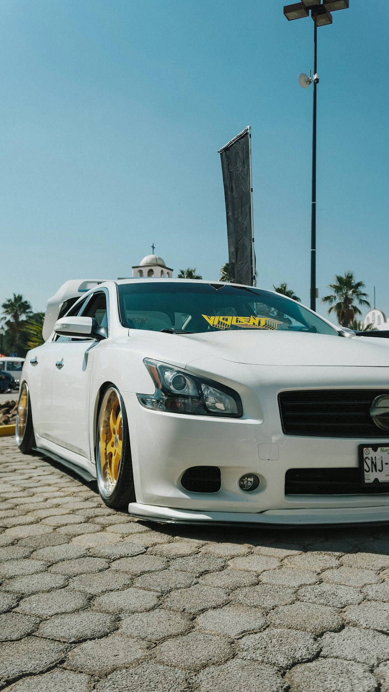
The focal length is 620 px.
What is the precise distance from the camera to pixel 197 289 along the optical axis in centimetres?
437

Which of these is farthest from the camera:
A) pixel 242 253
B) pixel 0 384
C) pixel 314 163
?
pixel 0 384

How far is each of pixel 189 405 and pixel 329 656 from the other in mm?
1347

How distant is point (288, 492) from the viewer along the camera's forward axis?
2.86m

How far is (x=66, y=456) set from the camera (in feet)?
14.4

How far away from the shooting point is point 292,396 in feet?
9.38

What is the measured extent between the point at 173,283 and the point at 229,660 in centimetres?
302

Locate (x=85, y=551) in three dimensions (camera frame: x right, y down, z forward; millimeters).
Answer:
(-486, 914, 2764)

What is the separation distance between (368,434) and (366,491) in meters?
0.28

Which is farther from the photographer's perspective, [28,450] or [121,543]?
[28,450]

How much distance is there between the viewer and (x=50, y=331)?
7.50 m

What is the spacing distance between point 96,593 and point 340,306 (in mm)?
47188

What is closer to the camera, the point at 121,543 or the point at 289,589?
the point at 289,589

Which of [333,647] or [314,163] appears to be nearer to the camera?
[333,647]

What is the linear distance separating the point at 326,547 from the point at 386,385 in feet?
2.61

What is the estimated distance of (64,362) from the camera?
4492 mm

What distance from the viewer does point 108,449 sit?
3.56 meters

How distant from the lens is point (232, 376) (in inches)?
113

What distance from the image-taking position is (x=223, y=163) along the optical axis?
10406mm

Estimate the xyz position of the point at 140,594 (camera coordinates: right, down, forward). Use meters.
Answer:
(-0.19, 0.89, 2.23)

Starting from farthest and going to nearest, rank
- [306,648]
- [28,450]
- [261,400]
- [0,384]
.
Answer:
[0,384]
[28,450]
[261,400]
[306,648]

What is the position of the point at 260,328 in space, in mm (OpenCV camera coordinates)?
(428, -114, 4000)

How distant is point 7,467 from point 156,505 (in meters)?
2.61
